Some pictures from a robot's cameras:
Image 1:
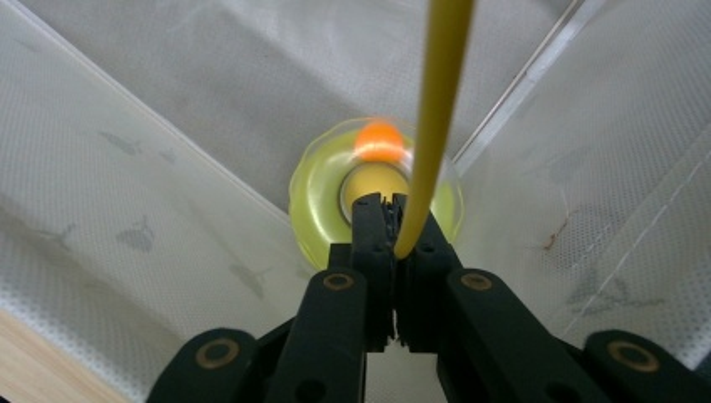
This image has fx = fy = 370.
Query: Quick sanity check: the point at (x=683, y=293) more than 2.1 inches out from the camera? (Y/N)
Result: Y
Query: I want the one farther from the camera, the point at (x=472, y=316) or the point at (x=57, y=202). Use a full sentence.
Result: Given the point at (x=472, y=316) and the point at (x=57, y=202), the farther one from the lens is the point at (x=57, y=202).
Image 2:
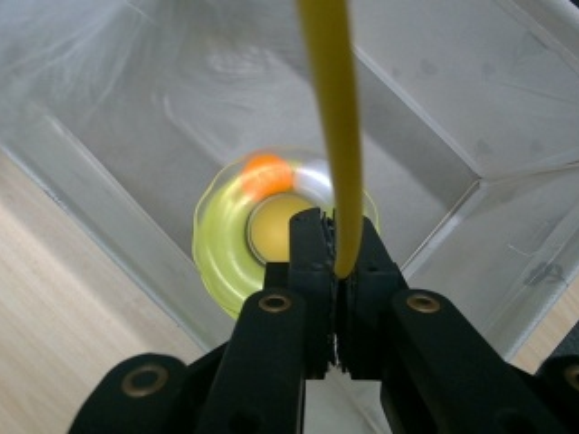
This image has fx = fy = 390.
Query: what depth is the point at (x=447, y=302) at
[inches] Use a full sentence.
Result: The point at (x=447, y=302) lies at roughly 2.9 inches from the camera.
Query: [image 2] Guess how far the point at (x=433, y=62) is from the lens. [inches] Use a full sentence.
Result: By my estimate, the point at (x=433, y=62) is 13.6 inches from the camera.
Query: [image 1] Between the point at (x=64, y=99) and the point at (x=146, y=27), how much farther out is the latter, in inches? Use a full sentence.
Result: Subtracting the depth of the point at (x=64, y=99) from that of the point at (x=146, y=27) gives 2.8 inches.
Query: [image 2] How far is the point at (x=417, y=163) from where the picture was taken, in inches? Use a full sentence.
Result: The camera is separated from the point at (x=417, y=163) by 15.7 inches.
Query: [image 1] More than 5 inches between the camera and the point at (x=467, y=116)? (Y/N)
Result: Y
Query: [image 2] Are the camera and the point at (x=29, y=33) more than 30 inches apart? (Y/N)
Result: N
